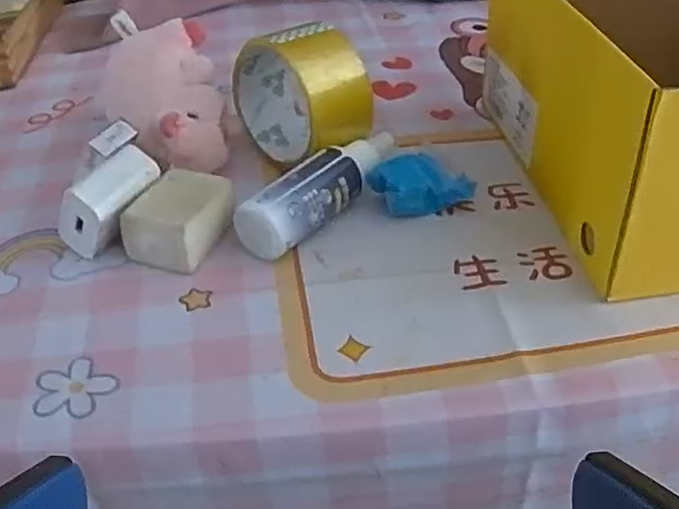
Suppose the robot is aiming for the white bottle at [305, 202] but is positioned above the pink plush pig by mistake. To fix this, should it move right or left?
Right.
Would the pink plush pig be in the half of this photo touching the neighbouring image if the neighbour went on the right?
No.
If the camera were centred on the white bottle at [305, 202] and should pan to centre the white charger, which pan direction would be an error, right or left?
Right.
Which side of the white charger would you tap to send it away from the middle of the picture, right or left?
Right.
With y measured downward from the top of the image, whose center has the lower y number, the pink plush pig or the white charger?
The pink plush pig.
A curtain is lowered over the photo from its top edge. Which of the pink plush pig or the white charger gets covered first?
The pink plush pig.
